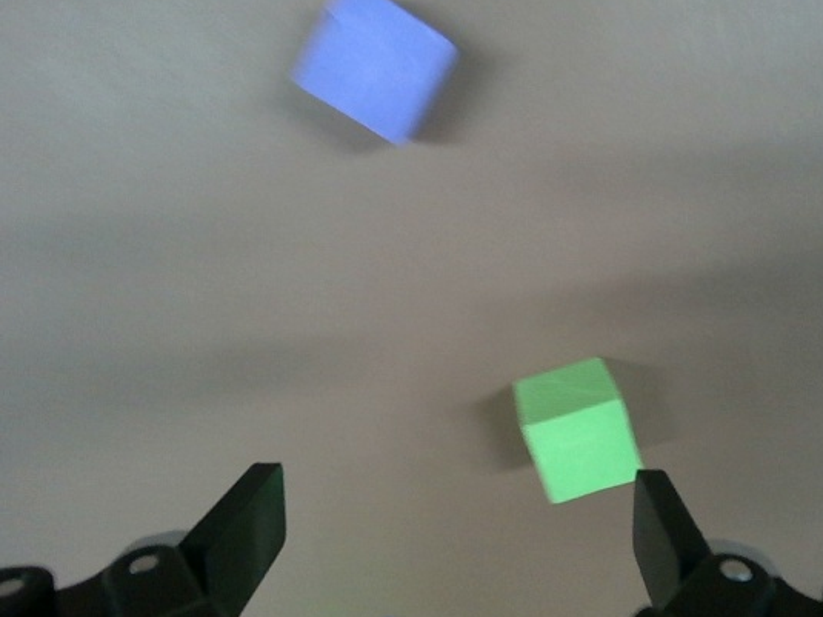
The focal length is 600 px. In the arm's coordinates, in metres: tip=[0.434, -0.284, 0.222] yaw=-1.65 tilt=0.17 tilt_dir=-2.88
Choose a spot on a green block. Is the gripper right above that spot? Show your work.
Green block: at (573, 413)
Going straight down, the gripper lands at: (460, 281)
Error right in the picture ≈ 0.065 m
Error up in the picture ≈ -0.068 m
Picture right, in the arm's axes = (cos(yaw), sin(yaw)) = (cos(-1.65), sin(-1.65)) = (-0.079, -0.997)
Picture up, in the arm's axes = (-sin(yaw), cos(yaw)) = (0.997, -0.079)
Move = error right × picture right + error up × picture up = 0.065 × (-0.079, -0.997) + (-0.068) × (0.997, -0.079) = (-0.073, -0.059) m
Goal = tip + move = (0.434, -0.284) + (-0.073, -0.059) = (0.361, -0.343) m
Distance to move = √((-0.073)² + (-0.059)²) = 0.094 m
Lined up (within 0.02 m)? 0.094 ≥ 0.02, so no
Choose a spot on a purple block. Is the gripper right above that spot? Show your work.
Purple block: at (371, 62)
Going straight down, the gripper lands at: (460, 281)
Error right in the picture ≈ -0.039 m
Error up in the picture ≈ 0.130 m
Picture right, in the arm's axes = (cos(yaw), sin(yaw)) = (cos(-1.65), sin(-1.65)) = (-0.079, -0.997)
Picture up, in the arm's axes = (-sin(yaw), cos(yaw)) = (0.997, -0.079)
Move = error right × picture right + error up × picture up = -0.039 × (-0.079, -0.997) + 0.130 × (0.997, -0.079) = (0.133, 0.029) m
Goal = tip + move = (0.434, -0.284) + (0.133, 0.029) = (0.567, -0.255) m
Distance to move = √(0.133² + 0.029²) = 0.136 m
Lined up (within 0.02 m)? 0.136 ≥ 0.02, so no
